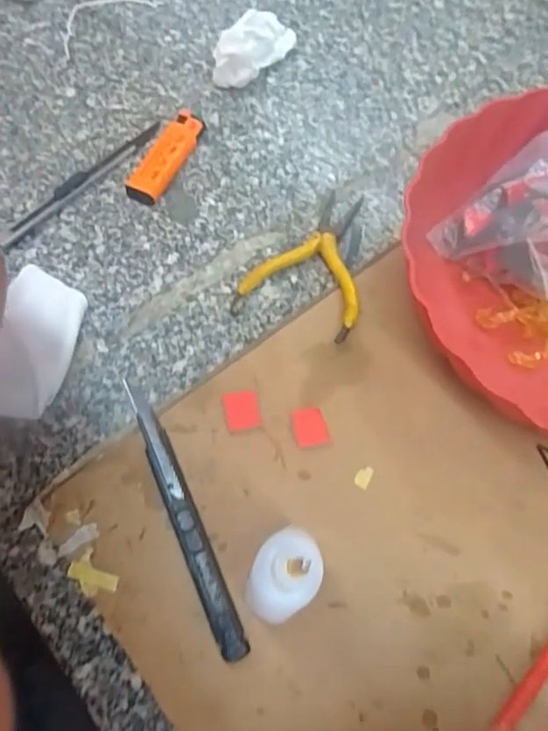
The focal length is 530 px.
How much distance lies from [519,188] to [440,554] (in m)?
0.231

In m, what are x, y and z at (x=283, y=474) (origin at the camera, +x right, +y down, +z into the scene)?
(0.004, 0.064, 0.297)

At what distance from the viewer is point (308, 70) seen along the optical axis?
0.452 meters

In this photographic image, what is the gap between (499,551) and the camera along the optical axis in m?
0.287

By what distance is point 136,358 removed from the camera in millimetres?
331

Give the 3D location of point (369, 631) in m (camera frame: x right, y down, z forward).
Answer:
(0.048, 0.138, 0.263)

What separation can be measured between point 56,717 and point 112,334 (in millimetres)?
269

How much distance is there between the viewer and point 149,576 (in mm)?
267

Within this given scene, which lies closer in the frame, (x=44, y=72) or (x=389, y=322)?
(x=389, y=322)

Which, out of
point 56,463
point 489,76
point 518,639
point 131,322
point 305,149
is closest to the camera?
point 518,639

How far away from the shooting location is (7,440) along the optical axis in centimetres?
30.1

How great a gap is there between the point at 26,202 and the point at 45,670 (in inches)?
13.09

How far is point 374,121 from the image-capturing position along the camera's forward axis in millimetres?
430

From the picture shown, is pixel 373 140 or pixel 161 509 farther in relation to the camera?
pixel 373 140

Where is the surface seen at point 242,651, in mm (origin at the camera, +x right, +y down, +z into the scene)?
(-16, 142, 248)

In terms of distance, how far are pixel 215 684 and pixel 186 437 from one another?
12.9cm

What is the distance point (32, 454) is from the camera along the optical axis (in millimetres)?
299

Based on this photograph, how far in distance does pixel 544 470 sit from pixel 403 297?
0.437 ft

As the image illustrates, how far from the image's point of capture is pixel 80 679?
9.84 inches

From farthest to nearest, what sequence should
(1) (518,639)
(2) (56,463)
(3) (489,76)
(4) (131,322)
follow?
(3) (489,76) → (4) (131,322) → (2) (56,463) → (1) (518,639)

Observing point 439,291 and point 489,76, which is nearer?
point 439,291

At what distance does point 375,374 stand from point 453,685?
0.170 m

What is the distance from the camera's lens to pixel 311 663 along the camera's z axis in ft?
0.834
